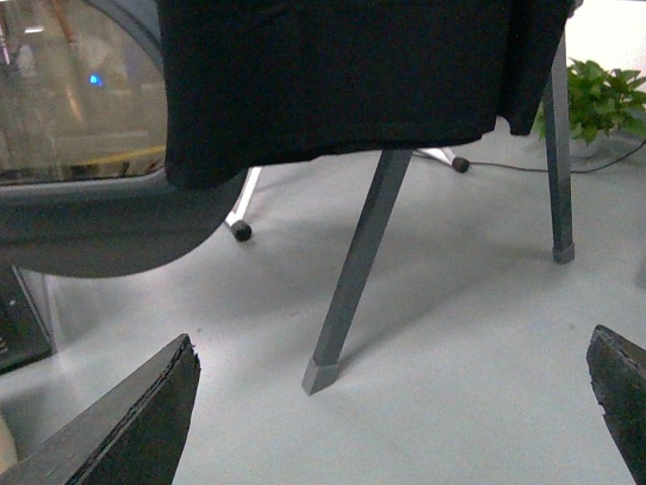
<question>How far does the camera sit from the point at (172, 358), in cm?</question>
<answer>8.9 cm</answer>
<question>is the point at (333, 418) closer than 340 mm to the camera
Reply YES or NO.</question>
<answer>NO</answer>
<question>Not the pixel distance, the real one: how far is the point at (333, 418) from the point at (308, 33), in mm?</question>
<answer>571 mm</answer>
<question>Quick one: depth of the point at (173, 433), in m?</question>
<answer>0.089 m</answer>
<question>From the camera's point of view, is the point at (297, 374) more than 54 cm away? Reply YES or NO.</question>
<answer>YES</answer>
